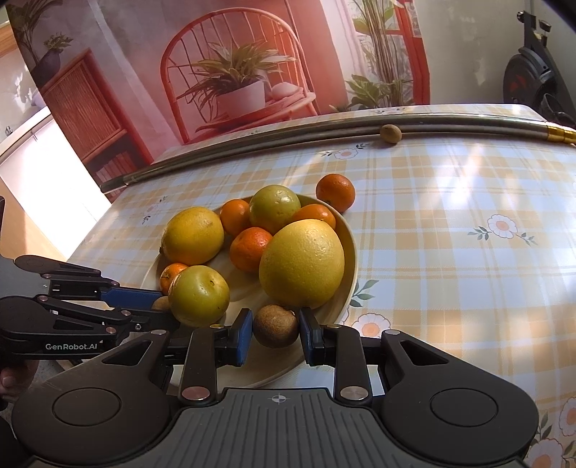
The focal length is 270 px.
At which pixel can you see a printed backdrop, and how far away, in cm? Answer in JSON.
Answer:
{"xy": [233, 72], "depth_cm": 61.2}

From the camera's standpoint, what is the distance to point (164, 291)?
0.732 feet

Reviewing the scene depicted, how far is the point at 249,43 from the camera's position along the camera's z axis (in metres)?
0.56

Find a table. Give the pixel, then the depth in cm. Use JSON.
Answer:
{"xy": [450, 252], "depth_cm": 18.1}

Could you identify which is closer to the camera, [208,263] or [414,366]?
[414,366]

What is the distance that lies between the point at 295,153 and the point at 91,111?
2.032 feet

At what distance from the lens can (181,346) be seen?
8.3 cm

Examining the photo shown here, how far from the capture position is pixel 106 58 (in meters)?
0.46

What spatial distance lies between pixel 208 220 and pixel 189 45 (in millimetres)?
614

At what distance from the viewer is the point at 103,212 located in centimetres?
113.9

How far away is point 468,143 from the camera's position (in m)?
0.26

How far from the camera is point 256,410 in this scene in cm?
5.3

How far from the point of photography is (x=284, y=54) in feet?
2.01

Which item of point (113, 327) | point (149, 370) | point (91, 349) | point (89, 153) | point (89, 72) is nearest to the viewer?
point (149, 370)

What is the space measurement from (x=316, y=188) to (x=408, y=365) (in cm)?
20.8

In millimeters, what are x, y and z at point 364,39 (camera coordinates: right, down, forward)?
(278, -677, 615)

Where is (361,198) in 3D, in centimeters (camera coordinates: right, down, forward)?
(8.6, -5.5, 25.8)

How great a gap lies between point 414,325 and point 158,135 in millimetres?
771

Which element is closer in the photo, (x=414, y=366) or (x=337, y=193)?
(x=414, y=366)
